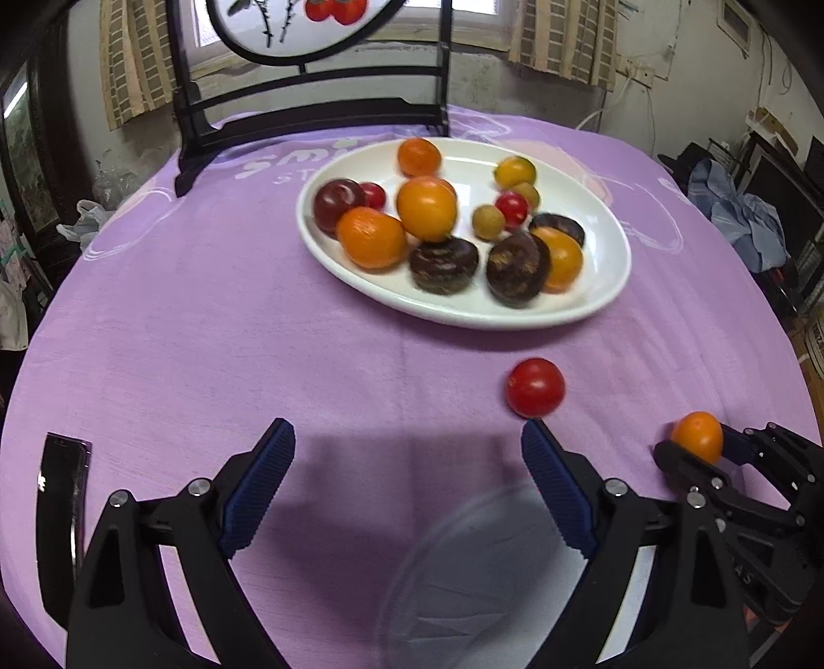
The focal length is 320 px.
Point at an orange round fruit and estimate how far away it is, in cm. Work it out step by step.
Location: (373, 238)
Opposite edges: (345, 250), (400, 223)
Apparent size = √((400 − 345)² + (250 − 223)²) = 61 px
Actual size ≈ 3.6 cm
Distance = focal length × actual size ÷ apparent size = 320 × 3.6 ÷ 61 = 18.9 cm
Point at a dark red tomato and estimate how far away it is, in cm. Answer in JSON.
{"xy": [536, 386], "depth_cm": 13.7}
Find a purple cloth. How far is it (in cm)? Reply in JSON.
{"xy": [195, 326], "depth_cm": 17.8}
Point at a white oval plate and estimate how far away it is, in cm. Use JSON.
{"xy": [470, 163], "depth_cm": 28.8}
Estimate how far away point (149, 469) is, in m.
0.122
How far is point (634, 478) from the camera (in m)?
0.128
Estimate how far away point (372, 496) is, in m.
0.128
